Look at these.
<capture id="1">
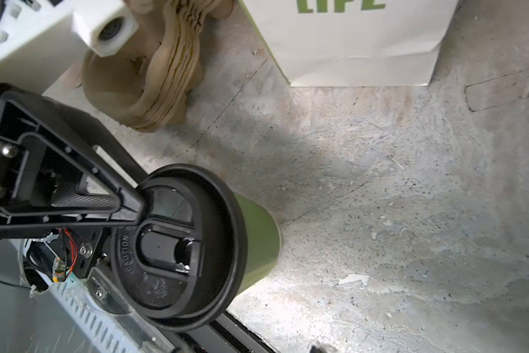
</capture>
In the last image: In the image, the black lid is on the left.
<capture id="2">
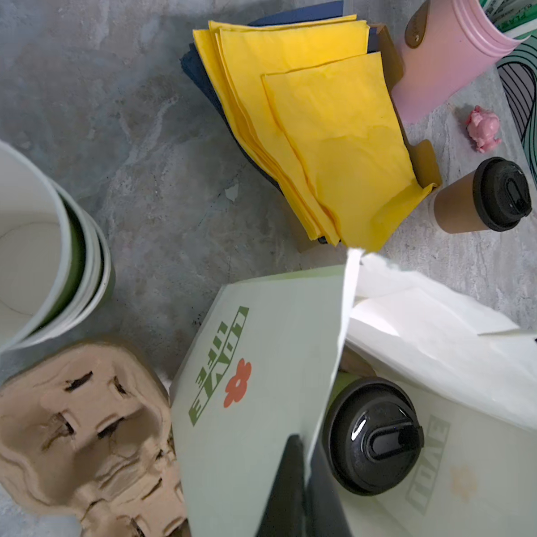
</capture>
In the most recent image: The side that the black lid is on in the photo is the right.
